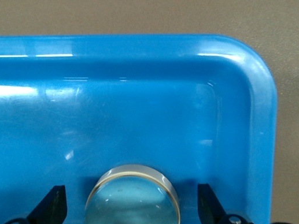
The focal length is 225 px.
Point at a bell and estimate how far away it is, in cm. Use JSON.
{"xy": [132, 203], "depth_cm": 12.9}
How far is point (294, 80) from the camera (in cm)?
14.8
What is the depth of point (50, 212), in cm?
12.4
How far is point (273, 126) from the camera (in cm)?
12.0
